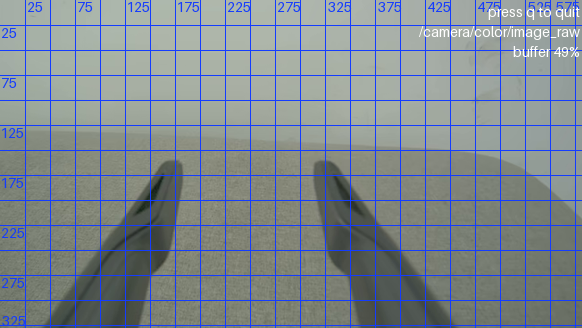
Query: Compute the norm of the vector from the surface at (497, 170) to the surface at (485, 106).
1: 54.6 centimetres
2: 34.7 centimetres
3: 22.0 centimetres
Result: 3
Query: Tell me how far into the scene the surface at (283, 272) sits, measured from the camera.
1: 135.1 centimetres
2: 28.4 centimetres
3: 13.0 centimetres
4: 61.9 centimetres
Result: 2
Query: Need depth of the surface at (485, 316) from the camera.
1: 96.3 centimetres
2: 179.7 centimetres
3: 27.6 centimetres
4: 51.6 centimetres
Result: 3
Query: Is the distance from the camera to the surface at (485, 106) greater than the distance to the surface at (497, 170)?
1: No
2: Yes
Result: 2
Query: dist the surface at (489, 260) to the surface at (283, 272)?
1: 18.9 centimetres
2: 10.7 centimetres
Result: 1
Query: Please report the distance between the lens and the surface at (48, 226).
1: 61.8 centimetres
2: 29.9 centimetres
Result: 2
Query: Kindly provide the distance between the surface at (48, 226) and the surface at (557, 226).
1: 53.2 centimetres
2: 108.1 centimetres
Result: 1
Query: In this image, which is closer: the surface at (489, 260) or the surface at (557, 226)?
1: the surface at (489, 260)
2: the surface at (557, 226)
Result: 1
